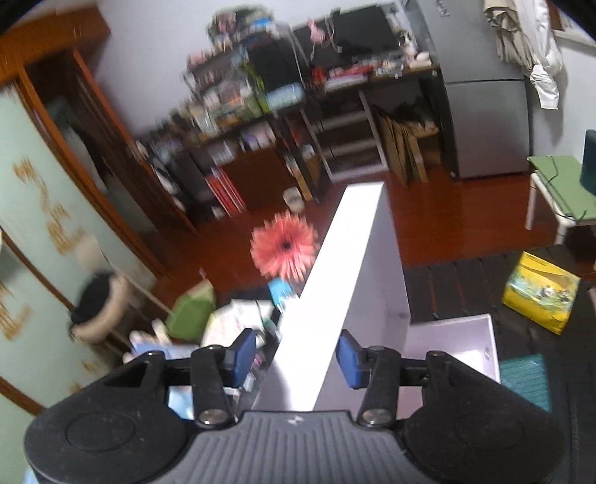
Is it the spot at pixel (454, 264) or the spot at pixel (415, 96) that's farther from the camera?
[A] the spot at pixel (415, 96)
[B] the spot at pixel (454, 264)
-> A
Please estimate how far the spot at pixel (203, 227) lies from the spot at pixel (415, 96).
[A] 3.6ft
[B] 6.9ft
[C] 13.2ft
[D] 1.8ft
-> B
I need to know: is the spot at pixel (203, 227) over 5ft from the camera?
[A] Yes
[B] No
-> A
